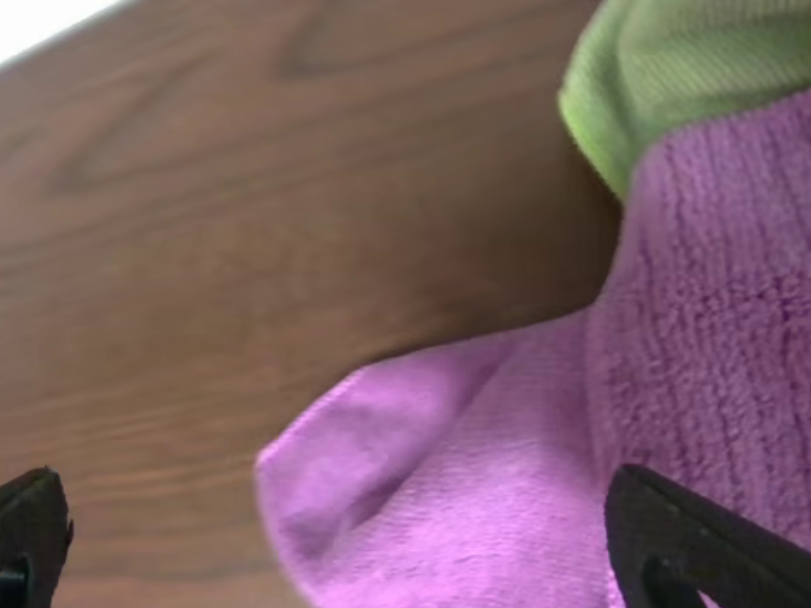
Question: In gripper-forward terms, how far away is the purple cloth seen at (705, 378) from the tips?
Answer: 4.0 cm.

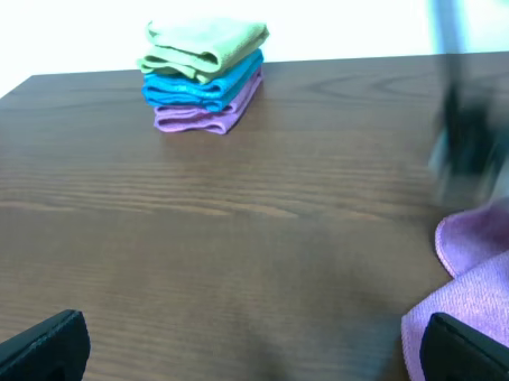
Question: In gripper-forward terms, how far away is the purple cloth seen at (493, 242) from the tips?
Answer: 16.1 cm.

